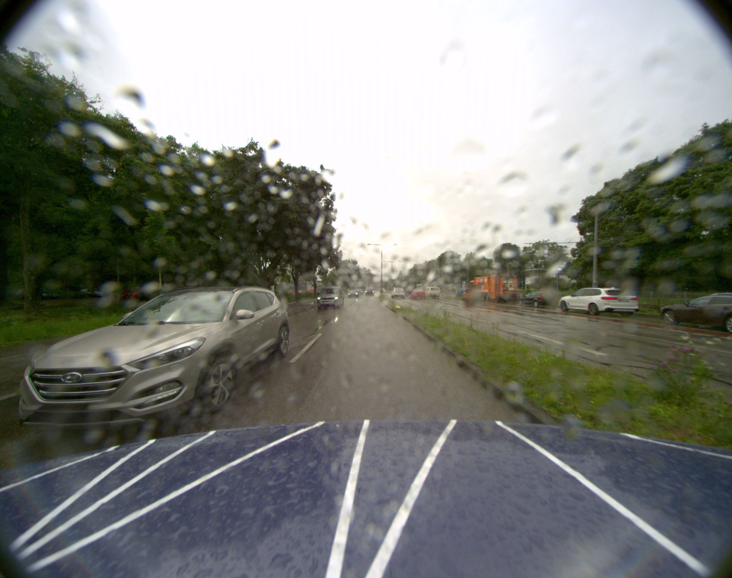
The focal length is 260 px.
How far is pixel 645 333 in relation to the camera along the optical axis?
9454 mm

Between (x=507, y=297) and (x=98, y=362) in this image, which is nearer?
(x=98, y=362)

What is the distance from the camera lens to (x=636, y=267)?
27.7m

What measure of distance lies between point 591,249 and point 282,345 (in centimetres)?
4163

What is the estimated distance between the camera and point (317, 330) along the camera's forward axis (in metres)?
10.4

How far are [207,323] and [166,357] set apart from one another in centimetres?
146

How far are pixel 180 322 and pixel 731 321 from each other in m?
17.2

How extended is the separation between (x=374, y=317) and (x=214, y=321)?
10.1 meters

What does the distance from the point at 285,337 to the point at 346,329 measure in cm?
450

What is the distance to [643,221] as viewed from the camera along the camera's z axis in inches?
1212

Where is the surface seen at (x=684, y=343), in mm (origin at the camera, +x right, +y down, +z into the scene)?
(9729, 1595, 7889)

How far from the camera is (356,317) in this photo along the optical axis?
47.9 ft

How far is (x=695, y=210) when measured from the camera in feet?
75.0

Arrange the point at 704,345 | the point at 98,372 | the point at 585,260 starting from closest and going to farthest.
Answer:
the point at 98,372
the point at 704,345
the point at 585,260

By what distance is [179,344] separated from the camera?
10.5 feet

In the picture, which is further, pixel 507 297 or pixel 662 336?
pixel 507 297

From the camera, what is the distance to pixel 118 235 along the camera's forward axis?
1430 cm

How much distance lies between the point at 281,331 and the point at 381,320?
7.25 m

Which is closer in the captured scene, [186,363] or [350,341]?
[186,363]

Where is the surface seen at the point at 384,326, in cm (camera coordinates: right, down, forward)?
(72, 145, 1074)

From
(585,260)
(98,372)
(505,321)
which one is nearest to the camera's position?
(98,372)

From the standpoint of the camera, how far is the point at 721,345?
7.79m

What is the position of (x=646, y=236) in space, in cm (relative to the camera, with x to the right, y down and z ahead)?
(2923, -573, 2688)
